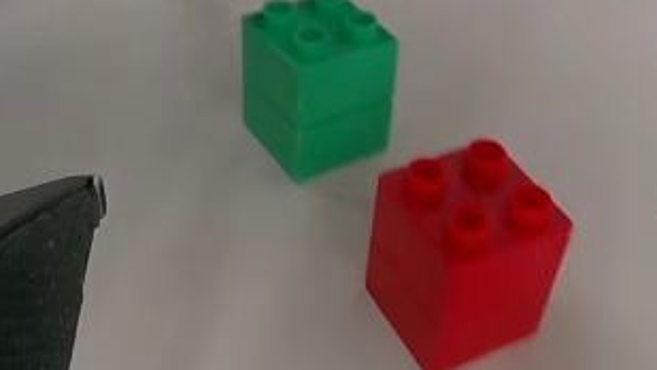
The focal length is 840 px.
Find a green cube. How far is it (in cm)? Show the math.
Position in the image: (319, 58)
Edge pixels: (246, 73), (394, 36)
Size in the image = √((394 − 246)² + (73 − 36)²) = 153 px
Physical size ≈ 4.3 cm
Distance from the camera = focal length × physical size ÷ size in the image = 840 × 4.3 ÷ 153 = 23.6 cm
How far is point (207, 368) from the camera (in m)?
0.190
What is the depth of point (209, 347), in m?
0.194
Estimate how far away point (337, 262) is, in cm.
21.8
